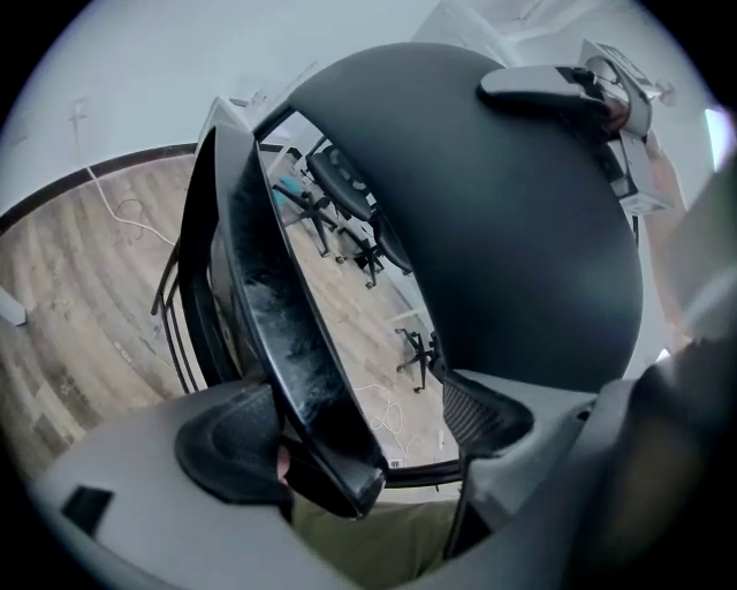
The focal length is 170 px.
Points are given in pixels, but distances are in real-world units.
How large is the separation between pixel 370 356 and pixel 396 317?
0.527 metres

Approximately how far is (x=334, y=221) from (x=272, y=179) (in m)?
0.681

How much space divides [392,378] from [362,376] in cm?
37.7

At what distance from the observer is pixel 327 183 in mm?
852

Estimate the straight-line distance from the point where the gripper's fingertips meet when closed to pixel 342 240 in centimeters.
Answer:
167.2

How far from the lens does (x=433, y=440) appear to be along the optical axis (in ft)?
4.822

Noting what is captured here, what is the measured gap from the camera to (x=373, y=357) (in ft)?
4.325

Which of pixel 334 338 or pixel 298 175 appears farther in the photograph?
pixel 298 175

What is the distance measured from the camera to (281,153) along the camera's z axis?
0.899m

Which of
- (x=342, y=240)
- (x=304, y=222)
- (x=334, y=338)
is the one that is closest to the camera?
(x=334, y=338)

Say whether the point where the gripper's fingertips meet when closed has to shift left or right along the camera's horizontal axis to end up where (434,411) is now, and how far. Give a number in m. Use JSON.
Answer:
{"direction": "right", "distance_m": 0.783}

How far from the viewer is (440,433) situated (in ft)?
5.327

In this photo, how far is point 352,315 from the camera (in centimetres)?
133.7

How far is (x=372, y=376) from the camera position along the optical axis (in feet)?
4.018

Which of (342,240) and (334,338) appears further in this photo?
(342,240)

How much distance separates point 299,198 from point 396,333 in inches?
59.61

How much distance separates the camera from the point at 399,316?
1.665 meters

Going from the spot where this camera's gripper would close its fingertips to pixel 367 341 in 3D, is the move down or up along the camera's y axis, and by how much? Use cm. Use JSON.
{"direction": "down", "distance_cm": 33.9}

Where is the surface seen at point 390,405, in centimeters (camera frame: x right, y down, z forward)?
(19.3, 90.2, 123.6)

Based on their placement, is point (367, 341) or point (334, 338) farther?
point (367, 341)

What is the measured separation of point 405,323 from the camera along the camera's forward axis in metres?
2.029

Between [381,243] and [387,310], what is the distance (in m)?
0.774

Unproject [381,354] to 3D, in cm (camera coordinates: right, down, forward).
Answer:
(12.6, 52.4, 141.3)

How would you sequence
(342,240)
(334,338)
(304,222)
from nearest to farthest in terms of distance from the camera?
(334,338) < (304,222) < (342,240)

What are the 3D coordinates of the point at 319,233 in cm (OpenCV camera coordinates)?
(-36.1, -45.3, 125.8)

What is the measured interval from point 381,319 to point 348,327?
1.596ft

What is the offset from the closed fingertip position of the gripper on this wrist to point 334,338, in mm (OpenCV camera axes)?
(-219, 246, 989)
